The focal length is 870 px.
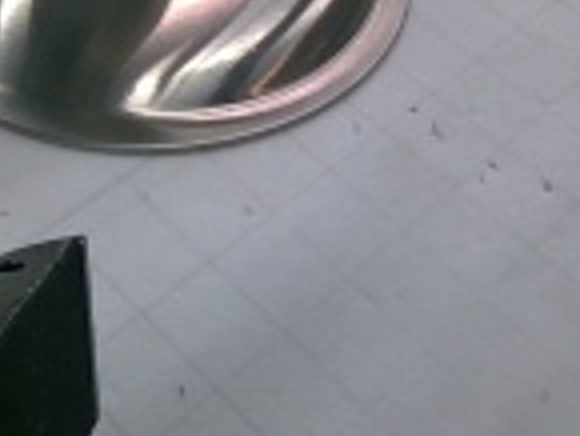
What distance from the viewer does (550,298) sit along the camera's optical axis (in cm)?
19.6

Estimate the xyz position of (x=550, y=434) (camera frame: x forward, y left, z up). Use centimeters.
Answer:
(17.7, -5.3, -4.5)

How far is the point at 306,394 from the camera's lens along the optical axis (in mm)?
177

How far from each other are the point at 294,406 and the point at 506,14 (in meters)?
0.138

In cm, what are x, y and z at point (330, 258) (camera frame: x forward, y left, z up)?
(19.7, -0.9, -0.9)

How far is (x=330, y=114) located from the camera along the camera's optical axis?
0.730 feet

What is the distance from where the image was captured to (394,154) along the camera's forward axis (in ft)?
0.710

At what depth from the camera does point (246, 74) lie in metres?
0.223

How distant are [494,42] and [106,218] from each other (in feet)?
0.393

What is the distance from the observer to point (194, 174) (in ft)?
0.679

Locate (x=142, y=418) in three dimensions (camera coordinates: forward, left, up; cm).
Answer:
(17.0, 2.9, -4.0)

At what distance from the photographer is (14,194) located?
0.650 feet

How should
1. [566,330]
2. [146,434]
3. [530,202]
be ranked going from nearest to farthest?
[146,434] < [566,330] < [530,202]

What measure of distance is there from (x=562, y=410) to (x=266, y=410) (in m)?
0.062

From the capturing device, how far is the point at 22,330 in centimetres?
8.5

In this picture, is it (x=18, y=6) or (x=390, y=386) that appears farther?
(x=18, y=6)

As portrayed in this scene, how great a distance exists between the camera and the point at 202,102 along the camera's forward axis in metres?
0.217

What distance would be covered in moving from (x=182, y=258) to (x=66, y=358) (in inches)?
3.75

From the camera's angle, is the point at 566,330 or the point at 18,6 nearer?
the point at 566,330

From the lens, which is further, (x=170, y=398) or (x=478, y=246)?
(x=478, y=246)

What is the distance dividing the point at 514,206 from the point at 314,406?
7.3 cm

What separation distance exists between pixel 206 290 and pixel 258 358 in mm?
20

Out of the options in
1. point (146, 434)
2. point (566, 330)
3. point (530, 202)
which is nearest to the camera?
point (146, 434)
